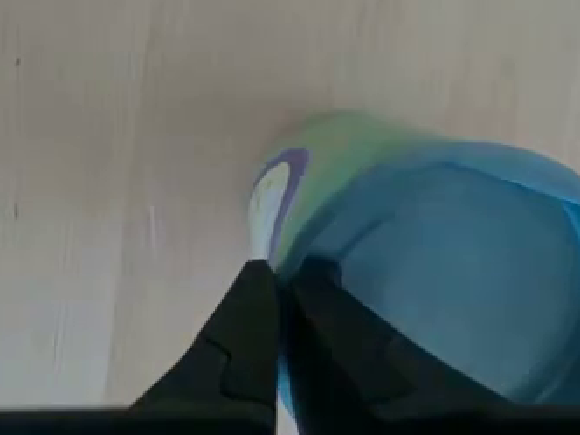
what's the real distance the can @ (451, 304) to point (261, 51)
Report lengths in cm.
9 centimeters.

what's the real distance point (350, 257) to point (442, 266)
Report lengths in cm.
2 centimeters.

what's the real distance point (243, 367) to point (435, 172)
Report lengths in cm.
6 centimeters.

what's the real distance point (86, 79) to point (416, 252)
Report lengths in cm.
10 centimeters.

